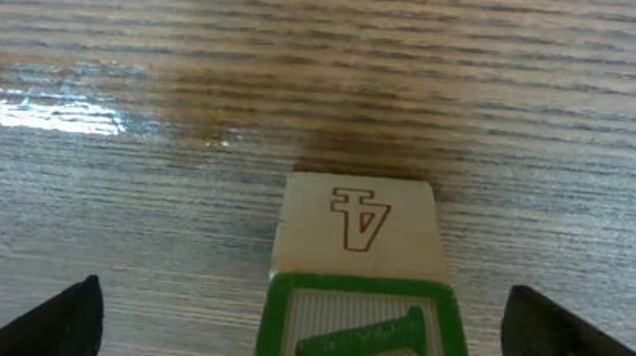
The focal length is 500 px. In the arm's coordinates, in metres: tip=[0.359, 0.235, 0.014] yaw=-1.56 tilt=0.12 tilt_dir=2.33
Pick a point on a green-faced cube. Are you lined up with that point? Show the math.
Green-faced cube: at (361, 350)
Where the gripper would land: (312, 222)
Gap right in the image ≈ 0.011 m
Gap up in the image ≈ 0.015 m (as if seen from straight overhead; perspective puts the point's pixel below the landing spot)
Image right, in the arm's axes = (cos(yaw), sin(yaw)) = (cos(-1.56), sin(-1.56)) = (0.011, -1.000)
Image up, in the arm's axes = (-sin(yaw), cos(yaw)) = (1.000, 0.011)
Move = gap right × image right + gap up × image up = 0.011 × (0.011, -1.000) + 0.015 × (1.000, 0.011) = (0.015, -0.011) m
Target = tip + move = (0.359, 0.235) + (0.015, -0.011) = (0.374, 0.224) m
Distance to move = √(0.015² + (-0.011)²) = 0.019 m
Lined up (within 0.02 m)? 0.019 < 0.02, so yes
